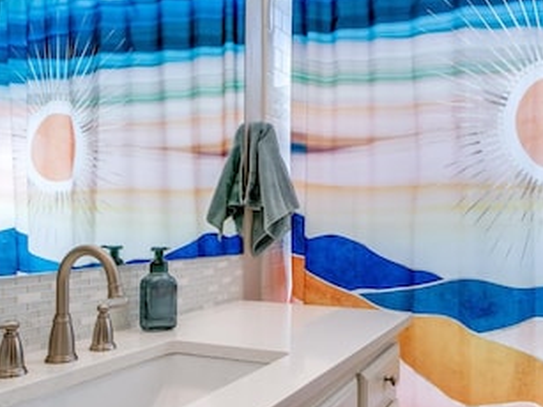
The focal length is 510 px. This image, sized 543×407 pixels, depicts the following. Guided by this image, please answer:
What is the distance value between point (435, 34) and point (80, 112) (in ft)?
3.60

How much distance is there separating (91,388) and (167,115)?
30.8 inches

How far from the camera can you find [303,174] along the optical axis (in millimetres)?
1833

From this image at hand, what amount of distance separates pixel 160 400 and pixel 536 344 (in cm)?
110

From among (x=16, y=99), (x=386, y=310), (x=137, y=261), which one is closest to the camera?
(x=16, y=99)

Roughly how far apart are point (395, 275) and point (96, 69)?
3.48ft

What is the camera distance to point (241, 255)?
1.71 meters

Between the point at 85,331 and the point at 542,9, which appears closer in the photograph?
the point at 85,331

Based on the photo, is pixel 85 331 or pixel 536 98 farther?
pixel 536 98

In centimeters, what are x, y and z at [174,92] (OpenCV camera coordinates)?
(-26, -31, 151)

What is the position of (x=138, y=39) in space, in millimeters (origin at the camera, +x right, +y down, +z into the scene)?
(-334, -423, 1410)

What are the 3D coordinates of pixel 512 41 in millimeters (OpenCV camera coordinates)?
(744, -498, 1515)

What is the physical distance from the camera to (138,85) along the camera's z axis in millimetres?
1394

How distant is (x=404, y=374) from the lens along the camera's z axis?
64.9 inches

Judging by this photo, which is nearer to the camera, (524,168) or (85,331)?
(85,331)

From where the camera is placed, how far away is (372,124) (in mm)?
1725

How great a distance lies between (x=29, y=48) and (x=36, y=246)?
0.39 metres

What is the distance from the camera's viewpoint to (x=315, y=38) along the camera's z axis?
1.82 meters

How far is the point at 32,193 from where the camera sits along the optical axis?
3.52 feet

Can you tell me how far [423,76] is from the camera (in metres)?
1.64

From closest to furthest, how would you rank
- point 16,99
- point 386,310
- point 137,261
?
point 16,99 < point 137,261 < point 386,310

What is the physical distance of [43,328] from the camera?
1070mm

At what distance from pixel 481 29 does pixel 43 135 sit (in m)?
1.27
